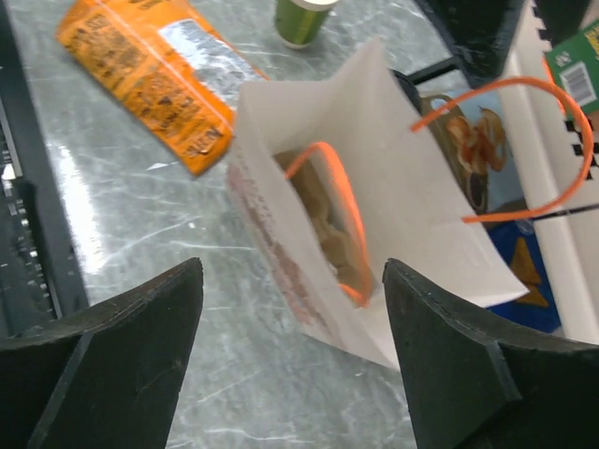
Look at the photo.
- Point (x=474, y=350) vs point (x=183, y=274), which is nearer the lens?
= point (x=474, y=350)
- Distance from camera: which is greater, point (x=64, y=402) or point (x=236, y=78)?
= point (x=236, y=78)
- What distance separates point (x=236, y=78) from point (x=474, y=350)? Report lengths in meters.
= 0.479
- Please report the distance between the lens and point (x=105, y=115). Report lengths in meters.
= 0.461
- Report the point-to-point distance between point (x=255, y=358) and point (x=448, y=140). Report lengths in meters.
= 0.384
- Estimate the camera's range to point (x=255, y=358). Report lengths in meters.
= 0.454
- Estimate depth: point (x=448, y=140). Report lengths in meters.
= 0.503
